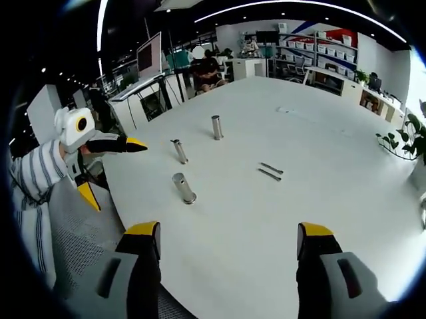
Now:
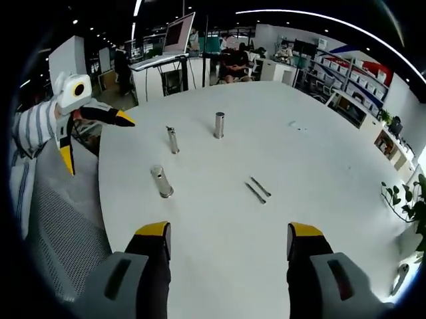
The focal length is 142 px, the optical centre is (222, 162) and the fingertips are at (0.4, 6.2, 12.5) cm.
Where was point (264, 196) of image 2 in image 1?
[277, 174]
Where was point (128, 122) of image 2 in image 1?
[139, 146]
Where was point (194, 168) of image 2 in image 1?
[207, 170]
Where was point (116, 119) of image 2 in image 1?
[127, 146]
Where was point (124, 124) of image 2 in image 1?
[135, 149]
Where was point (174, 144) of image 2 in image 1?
[182, 155]
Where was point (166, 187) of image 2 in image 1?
[188, 194]
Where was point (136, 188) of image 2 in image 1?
[159, 204]
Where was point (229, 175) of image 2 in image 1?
[241, 166]
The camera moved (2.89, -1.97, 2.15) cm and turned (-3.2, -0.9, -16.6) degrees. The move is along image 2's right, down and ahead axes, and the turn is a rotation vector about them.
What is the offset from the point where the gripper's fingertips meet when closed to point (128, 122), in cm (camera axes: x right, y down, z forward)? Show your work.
Match in image 1: (139, 146)
Lens distortion: too large to triangulate
Estimated depth ≈ 22.5 cm
Right of the camera ≈ -18.4 cm
Down from the camera ≈ -7.9 cm
From the fingertips = (right, down, depth) - fingertips = (-18.4, -7.9, 22.5) - (0.4, 6.2, 12.5) = (-18.8, -14.1, 10.0) cm
Would closing now pinch that exact spot? no
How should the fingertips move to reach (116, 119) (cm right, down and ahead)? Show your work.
Match in image 1: (127, 146)
Lens distortion: too large to triangulate
Estimated depth ≈ 20.9 cm
Right of the camera ≈ -20.5 cm
Down from the camera ≈ -8.3 cm
From the fingertips = (right, down, depth) - fingertips = (-20.5, -8.3, 20.9) - (0.4, 6.2, 12.5) = (-20.9, -14.5, 8.4) cm
Would closing now pinch that exact spot? no
